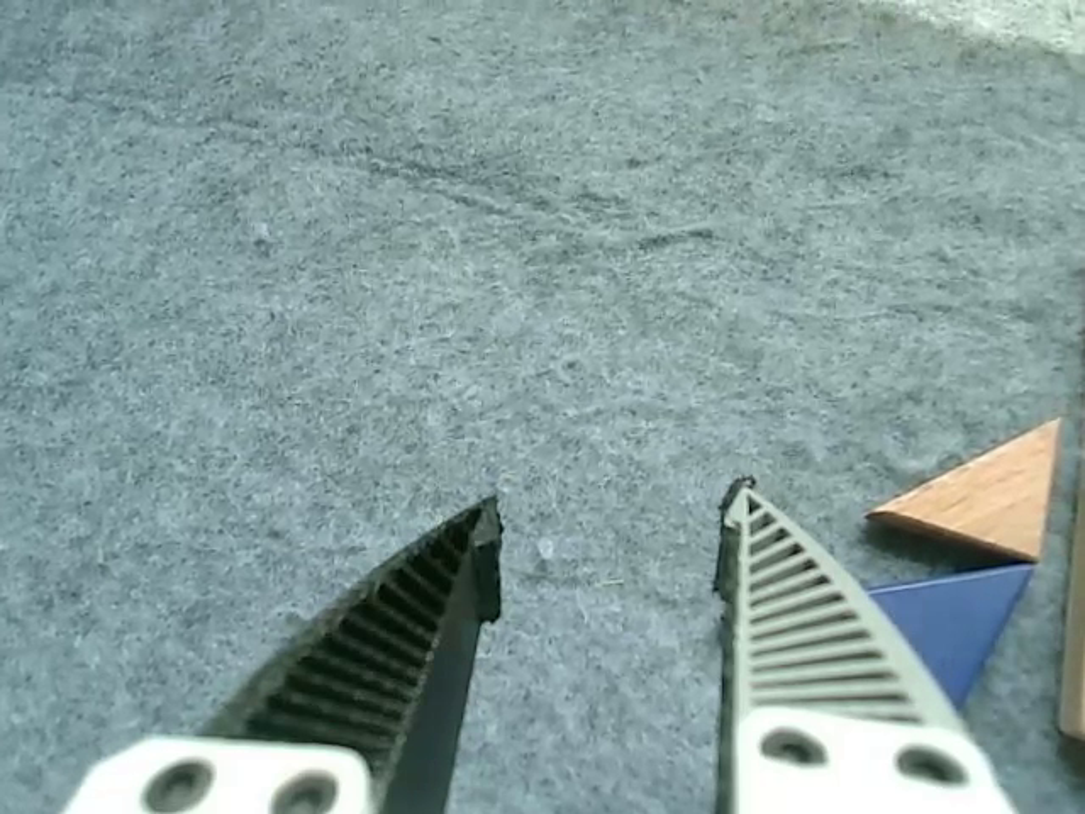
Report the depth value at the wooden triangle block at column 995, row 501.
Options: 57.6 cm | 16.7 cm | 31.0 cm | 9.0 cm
16.7 cm
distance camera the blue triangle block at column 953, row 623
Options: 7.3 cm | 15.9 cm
15.9 cm
